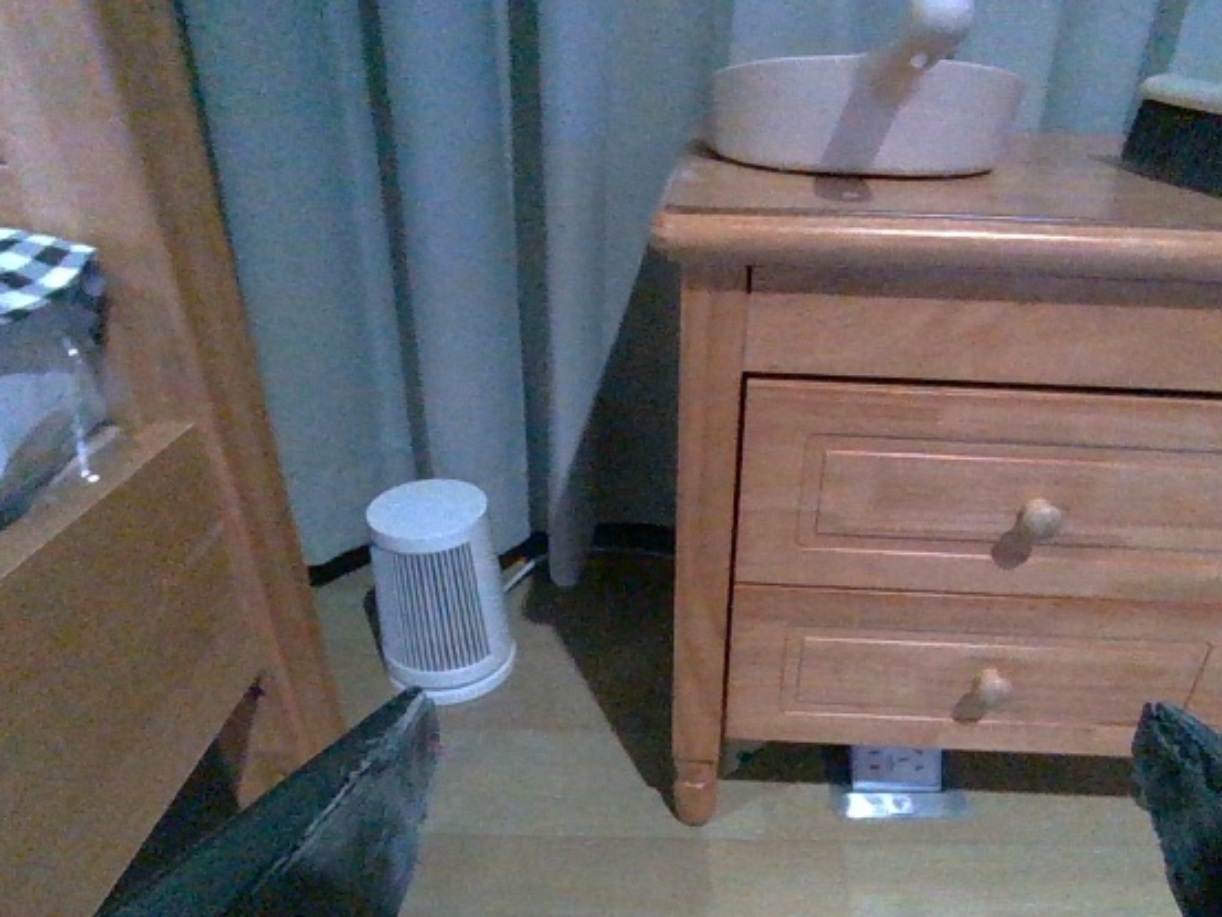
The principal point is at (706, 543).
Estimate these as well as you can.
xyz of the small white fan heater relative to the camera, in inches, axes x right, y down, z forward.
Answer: -9.8, 1.5, 32.5
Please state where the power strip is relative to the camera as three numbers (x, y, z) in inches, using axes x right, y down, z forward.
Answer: 6.5, 7.9, 30.1
